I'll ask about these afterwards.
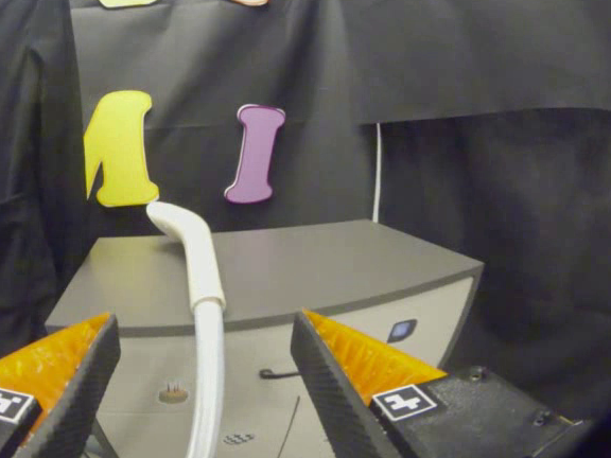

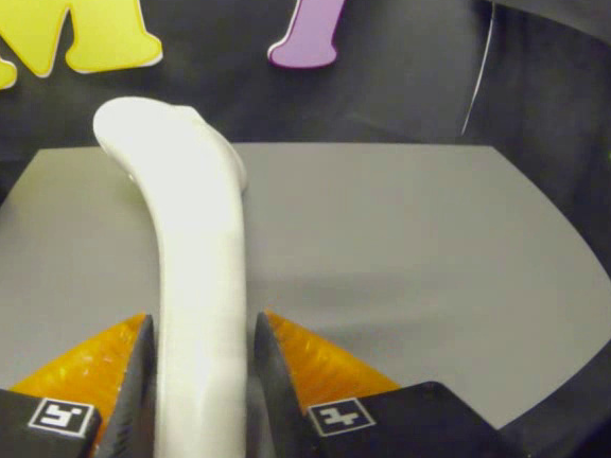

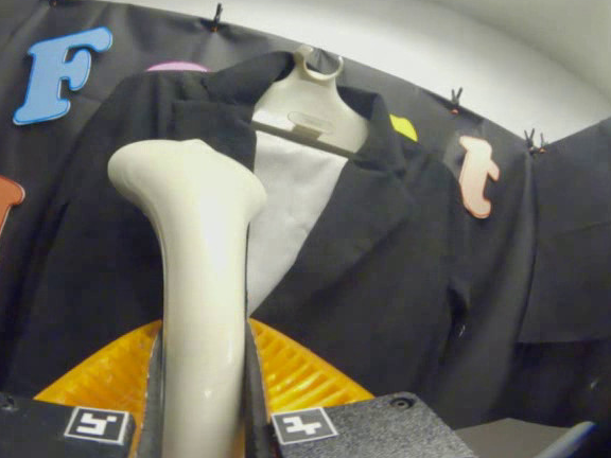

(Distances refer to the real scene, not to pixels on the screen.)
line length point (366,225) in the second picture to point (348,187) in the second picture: 1.9 inches.
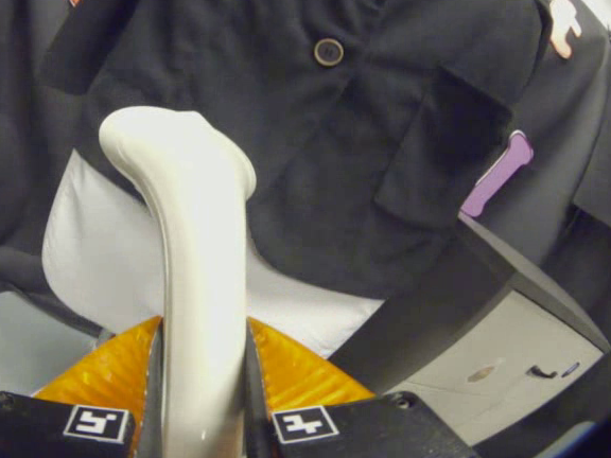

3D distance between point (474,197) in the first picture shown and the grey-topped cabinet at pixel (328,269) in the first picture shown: 19.8 inches.
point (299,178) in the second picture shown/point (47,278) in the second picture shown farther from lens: Point (299,178) in the second picture shown.
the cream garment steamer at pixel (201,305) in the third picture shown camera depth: 4.7 inches.
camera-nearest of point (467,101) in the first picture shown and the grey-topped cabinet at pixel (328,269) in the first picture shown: The grey-topped cabinet at pixel (328,269) in the first picture shown.
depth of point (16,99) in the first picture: 10.1 inches.
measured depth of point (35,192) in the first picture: 11.9 inches.
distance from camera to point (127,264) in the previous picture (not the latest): 8.9 inches.
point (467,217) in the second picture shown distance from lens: 10.3 inches.
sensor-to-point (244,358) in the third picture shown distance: 4.6 inches.
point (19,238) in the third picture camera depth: 8.1 inches.
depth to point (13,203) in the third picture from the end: 7.3 inches.
